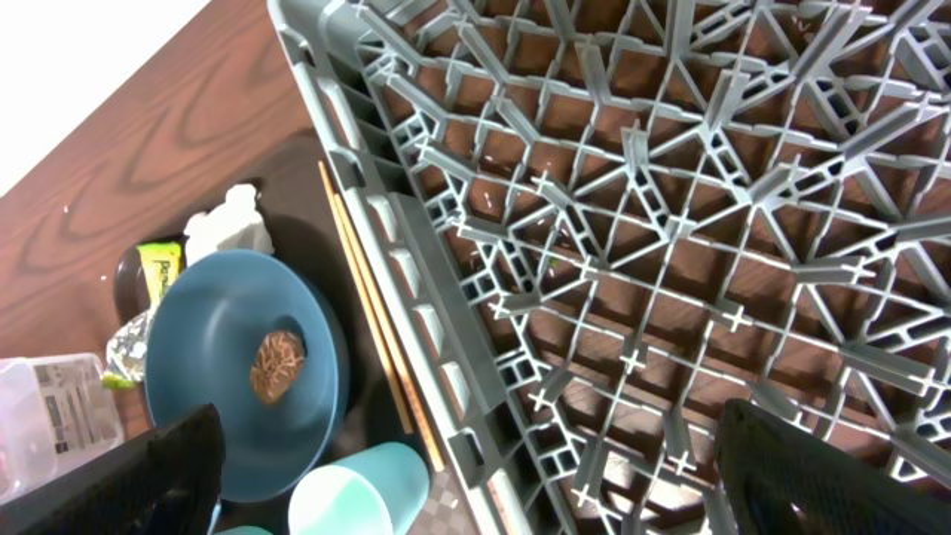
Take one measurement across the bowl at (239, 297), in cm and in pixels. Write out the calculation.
Real span ≈ 19.4 cm
Edges: (171, 287), (322, 451)
Span in pixels = √((322 − 171)² + (451 − 287)²) = 223 px
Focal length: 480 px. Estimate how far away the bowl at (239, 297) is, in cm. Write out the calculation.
Depth = focal length × real span ÷ span in pixels = 480 × 19.4 ÷ 223 = 41.8 cm
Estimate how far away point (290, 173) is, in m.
0.431
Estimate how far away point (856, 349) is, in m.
0.271
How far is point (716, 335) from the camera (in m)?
0.303
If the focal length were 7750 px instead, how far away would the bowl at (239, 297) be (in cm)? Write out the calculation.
Depth = focal length × real span ÷ span in pixels = 7750 × 19.4 ÷ 223 = 674.2 cm
